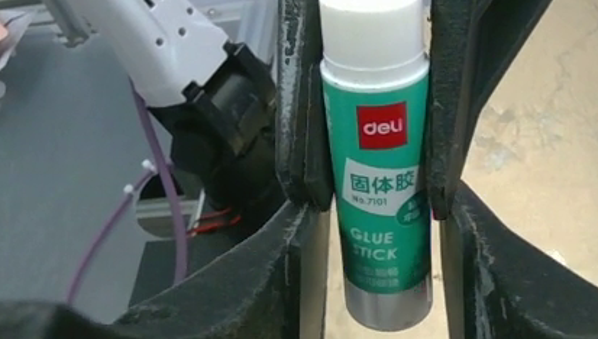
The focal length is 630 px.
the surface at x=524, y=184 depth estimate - 20.4 inches
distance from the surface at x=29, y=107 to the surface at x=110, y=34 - 13.9 inches
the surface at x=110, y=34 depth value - 17.1 inches
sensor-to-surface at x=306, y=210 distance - 5.0 inches
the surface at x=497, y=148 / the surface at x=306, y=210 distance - 18.0 inches
